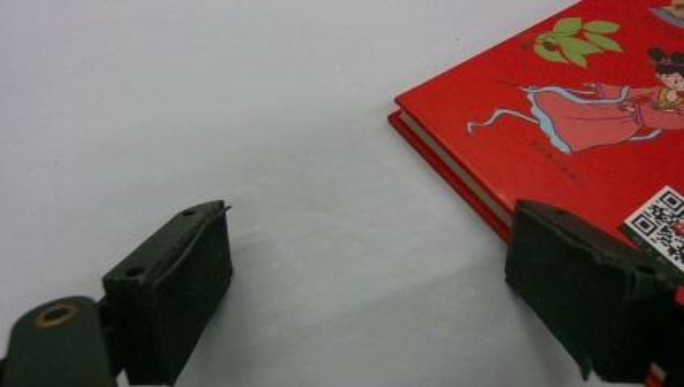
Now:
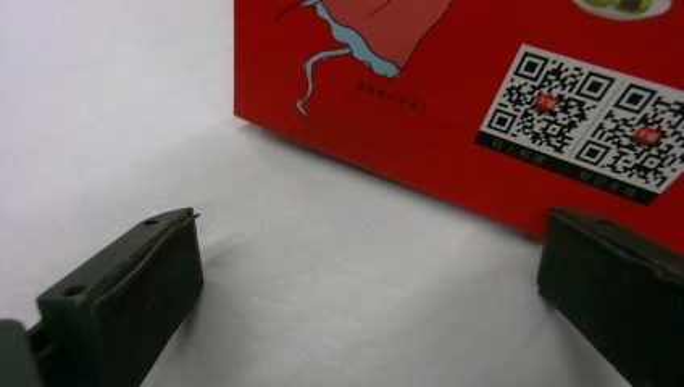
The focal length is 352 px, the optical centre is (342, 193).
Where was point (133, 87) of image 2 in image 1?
[378, 61]
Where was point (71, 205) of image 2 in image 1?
[343, 153]
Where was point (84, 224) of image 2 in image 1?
[357, 171]
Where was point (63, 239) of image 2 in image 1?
[341, 180]
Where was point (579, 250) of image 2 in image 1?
on the gripper
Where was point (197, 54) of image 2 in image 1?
[430, 40]
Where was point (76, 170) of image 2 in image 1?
[341, 124]
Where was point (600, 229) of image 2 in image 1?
on the gripper
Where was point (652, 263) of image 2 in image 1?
on the gripper
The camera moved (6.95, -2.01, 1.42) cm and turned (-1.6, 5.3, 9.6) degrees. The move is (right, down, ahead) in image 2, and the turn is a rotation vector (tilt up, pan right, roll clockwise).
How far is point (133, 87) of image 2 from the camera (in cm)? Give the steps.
Match in image 1: (378, 61)
Lens distortion: small
Without the rotation = (378, 61) rotated by (1.6, -5.3, -9.6) degrees = (322, 49)
Parallax in x = 322 - 133 = 189 px
Pixels from centre = 322 - 342 = -20 px
Depth = (focal length * move right - pixels from centre * move ahead) / parallax = (352 * 6.95 - (-20) * 1.42) / 189 = (2446.4 - (-28.4)) / 189 = 2474.8 / 189 = 13.1 cm
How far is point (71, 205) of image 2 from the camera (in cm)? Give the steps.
Match in image 1: (343, 153)
Lens distortion: small
Without the rotation = (343, 153) rotated by (1.6, -5.3, -9.6) degrees = (303, 146)
Parallax in x = 303 - 71 = 232 px
Pixels from centre = 303 - 342 = -39 px
Depth = (focal length * move right - pixels from centre * move ahead) / parallax = (352 * 6.95 - (-39) * 1.42) / 232 = (2446.4 - (-55.38)) / 232 = 2501.78 / 232 = 10.8 cm
